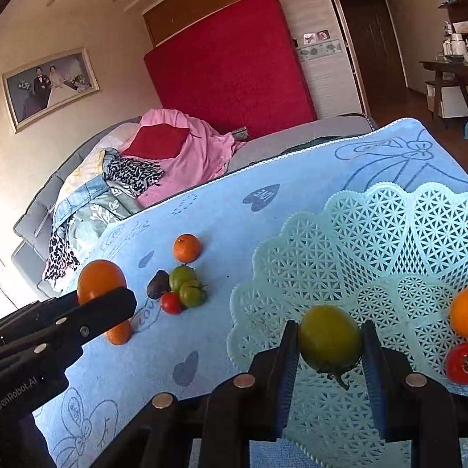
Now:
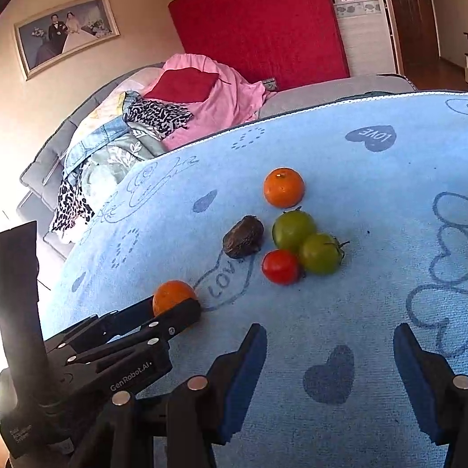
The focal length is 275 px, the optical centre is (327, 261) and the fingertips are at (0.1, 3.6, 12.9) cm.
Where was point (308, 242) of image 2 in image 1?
[182, 286]
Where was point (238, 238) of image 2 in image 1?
[155, 286]
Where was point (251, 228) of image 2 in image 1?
[162, 279]
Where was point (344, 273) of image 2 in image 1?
[206, 305]
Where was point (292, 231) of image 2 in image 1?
[176, 280]
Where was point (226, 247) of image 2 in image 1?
[148, 292]
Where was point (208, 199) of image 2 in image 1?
[148, 258]
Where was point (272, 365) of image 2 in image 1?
[159, 363]
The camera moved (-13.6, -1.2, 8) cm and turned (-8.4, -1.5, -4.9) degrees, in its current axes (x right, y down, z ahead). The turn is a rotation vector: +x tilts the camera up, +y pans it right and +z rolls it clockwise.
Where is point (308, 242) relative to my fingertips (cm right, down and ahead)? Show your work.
In image 1: (182, 286)
Lens distortion: too large to triangulate
Depth ~ 19.2 cm
Right of the camera = (x - centre x) * depth / focal length = (308 - 327) * 19.2 / 275 = -1.3 cm
Down from the camera = (y - centre y) * depth / focal length = (242 - 261) * 19.2 / 275 = -1.3 cm
From the fingertips = (right, down, depth) - fingertips = (-1.3, -1.3, 19.2) - (0.1, 3.6, 12.9) = (-1.4, -4.9, 6.3) cm
Would the fingertips close on that exact spot? no
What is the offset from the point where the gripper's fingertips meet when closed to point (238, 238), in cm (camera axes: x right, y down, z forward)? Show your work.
In image 1: (155, 286)
Lens distortion: too large to triangulate
Depth ~ 21.6 cm
Right of the camera ~ -7.3 cm
Down from the camera ~ -1.9 cm
From the fingertips = (right, down, depth) - fingertips = (-7.3, -1.9, 21.6) - (0.1, 3.6, 12.9) = (-7.4, -5.5, 8.7) cm
Would the fingertips close on that exact spot? no
